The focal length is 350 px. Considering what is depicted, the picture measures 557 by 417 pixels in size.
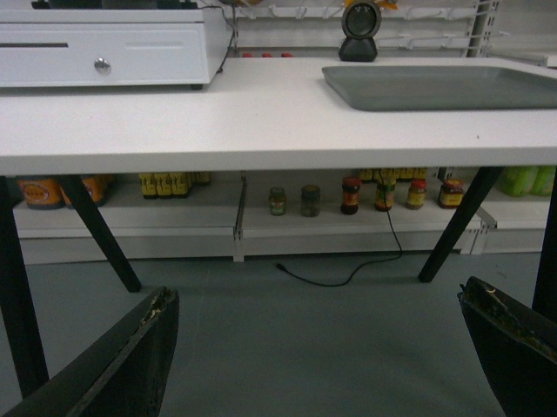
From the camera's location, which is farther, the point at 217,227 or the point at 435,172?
the point at 435,172

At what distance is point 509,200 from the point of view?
4.736 feet

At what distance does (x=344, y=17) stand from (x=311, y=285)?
33.02 inches

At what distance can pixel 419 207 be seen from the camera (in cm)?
136.5

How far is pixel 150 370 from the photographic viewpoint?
86 millimetres

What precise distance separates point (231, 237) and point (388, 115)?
92.8cm

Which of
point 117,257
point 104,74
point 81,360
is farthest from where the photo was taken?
point 117,257

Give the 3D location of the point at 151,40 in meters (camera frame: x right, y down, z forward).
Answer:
(-0.186, -0.246, 0.493)

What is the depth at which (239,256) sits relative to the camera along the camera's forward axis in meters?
1.341

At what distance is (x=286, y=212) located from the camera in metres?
1.362

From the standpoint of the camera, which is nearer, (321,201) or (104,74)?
(104,74)

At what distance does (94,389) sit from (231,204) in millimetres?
1355

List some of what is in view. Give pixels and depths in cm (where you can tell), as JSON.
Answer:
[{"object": "tray", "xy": [444, 85]}, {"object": "black scanner", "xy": [359, 30], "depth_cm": 85.2}, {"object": "white cash drawer", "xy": [105, 52], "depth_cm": 49.8}]

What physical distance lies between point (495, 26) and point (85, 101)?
1.495m

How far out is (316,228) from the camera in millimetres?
1280

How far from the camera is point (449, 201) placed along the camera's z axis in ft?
4.421

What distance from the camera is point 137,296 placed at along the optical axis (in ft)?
3.931

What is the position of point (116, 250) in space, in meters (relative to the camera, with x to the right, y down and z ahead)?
(-0.503, 0.111, 1.050)
